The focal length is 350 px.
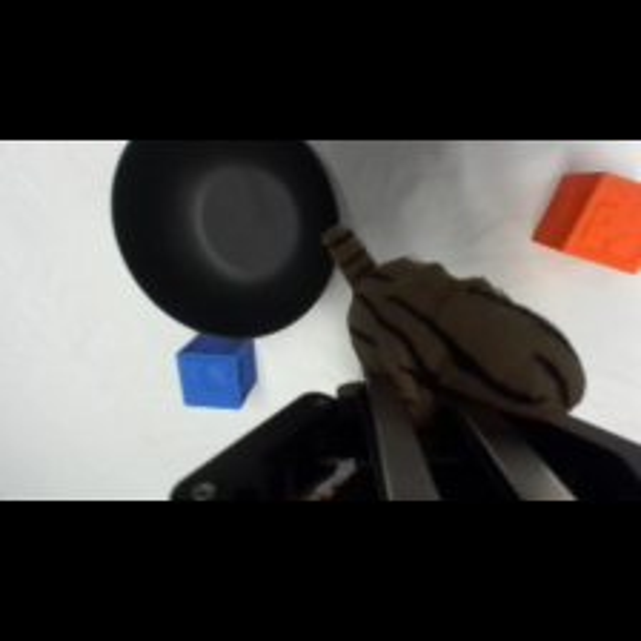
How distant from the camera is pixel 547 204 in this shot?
28.1 cm

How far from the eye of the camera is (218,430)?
0.397m

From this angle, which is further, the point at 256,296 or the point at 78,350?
the point at 78,350

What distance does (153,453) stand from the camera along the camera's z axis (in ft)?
1.379

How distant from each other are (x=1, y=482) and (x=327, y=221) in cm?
56.2

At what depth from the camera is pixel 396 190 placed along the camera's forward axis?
290mm

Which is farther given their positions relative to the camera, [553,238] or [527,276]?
[527,276]

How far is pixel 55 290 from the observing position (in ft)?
1.180

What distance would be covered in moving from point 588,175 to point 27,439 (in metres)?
0.644

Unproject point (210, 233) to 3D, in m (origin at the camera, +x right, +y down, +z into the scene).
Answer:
(-0.103, -0.085, 0.321)

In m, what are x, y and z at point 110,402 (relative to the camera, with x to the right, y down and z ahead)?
(-0.245, 0.090, 0.401)

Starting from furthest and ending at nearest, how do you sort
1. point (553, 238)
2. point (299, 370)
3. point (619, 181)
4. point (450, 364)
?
point (299, 370), point (553, 238), point (619, 181), point (450, 364)

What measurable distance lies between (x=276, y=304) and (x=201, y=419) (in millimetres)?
180

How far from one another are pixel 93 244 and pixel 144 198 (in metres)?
0.104

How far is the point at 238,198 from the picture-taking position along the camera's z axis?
1.010 ft

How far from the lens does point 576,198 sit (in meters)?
0.252

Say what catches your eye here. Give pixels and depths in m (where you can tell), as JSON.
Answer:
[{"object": "blue cube", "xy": [218, 370], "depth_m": 0.313}, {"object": "orange block", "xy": [593, 221], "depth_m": 0.243}, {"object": "tiger", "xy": [465, 344]}, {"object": "black bowl", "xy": [230, 236], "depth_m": 0.320}]

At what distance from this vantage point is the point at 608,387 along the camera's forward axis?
0.327 m
